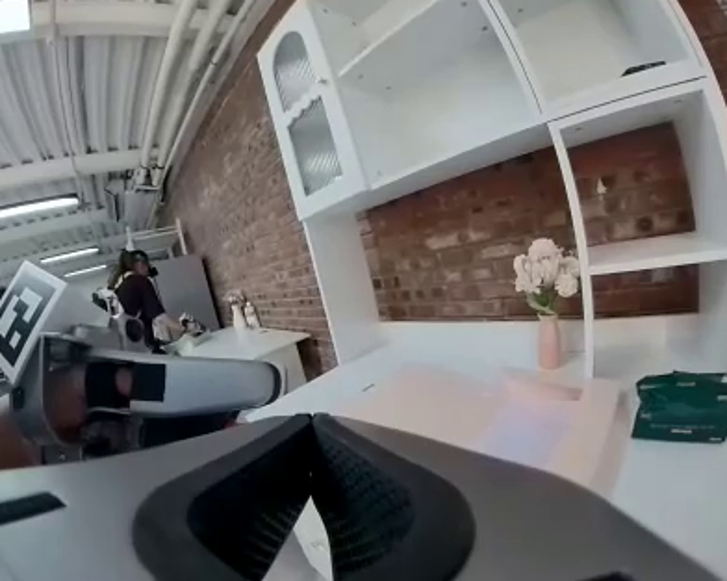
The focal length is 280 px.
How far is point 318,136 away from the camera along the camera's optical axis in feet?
2.39

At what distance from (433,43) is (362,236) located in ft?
2.35

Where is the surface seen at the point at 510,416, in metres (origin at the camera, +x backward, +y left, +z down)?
(-0.495, -0.284, 0.236)

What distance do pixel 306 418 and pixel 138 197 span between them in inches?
163.87

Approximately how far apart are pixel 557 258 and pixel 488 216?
0.31 m

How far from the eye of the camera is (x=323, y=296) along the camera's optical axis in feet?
2.97

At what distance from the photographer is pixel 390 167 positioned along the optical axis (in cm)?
74.0

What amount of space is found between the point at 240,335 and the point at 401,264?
135.5 centimetres

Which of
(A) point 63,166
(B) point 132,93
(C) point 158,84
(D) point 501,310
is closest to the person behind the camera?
(D) point 501,310

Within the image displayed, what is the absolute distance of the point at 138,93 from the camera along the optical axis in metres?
1.60

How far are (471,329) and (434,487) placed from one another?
83.9cm

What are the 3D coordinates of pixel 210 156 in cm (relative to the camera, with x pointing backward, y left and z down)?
(-191.6, 121.3, -109.7)

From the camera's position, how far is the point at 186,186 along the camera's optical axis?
2462 millimetres

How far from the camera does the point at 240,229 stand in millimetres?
1829

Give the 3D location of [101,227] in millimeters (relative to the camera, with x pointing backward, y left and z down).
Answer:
(-3027, 3881, -944)

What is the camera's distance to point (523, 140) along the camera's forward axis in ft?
1.63

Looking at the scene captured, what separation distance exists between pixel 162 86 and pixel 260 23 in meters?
0.78

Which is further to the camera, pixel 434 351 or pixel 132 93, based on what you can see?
pixel 132 93

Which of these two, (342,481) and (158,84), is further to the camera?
(158,84)

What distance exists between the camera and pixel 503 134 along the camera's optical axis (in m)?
0.45

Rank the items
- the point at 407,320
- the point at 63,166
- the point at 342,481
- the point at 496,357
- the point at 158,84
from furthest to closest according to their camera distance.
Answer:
the point at 63,166 → the point at 158,84 → the point at 407,320 → the point at 496,357 → the point at 342,481

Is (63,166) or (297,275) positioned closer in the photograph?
(297,275)

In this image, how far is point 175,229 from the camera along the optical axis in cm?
277.8
